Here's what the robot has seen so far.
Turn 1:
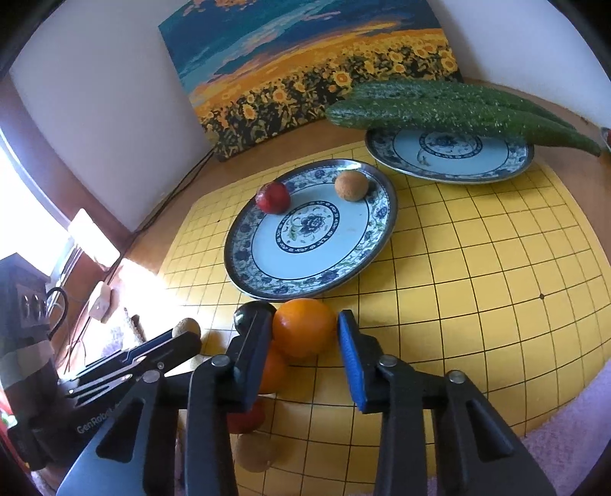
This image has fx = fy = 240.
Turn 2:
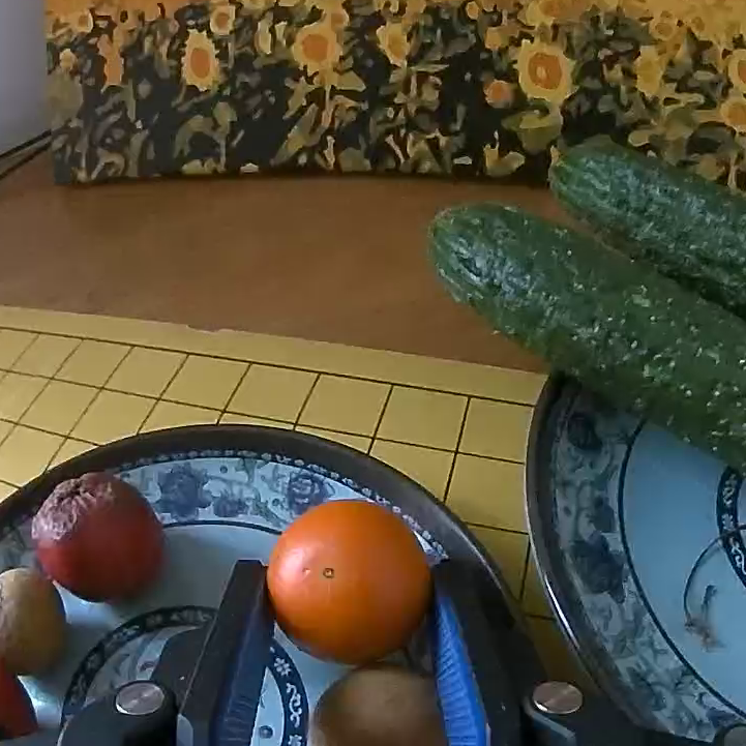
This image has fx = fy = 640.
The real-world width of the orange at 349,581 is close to 29 mm.
